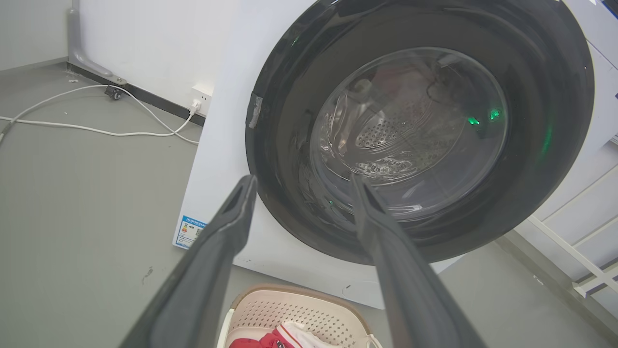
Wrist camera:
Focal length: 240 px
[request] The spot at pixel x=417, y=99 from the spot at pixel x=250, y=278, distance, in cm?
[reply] about 56.4cm
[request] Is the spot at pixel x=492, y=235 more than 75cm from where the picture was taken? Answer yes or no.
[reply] no
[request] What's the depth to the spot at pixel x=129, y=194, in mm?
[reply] about 660mm
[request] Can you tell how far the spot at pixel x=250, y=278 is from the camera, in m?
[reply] about 0.610m
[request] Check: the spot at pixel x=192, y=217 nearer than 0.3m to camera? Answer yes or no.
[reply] no
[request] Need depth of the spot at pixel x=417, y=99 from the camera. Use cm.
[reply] about 38.3cm
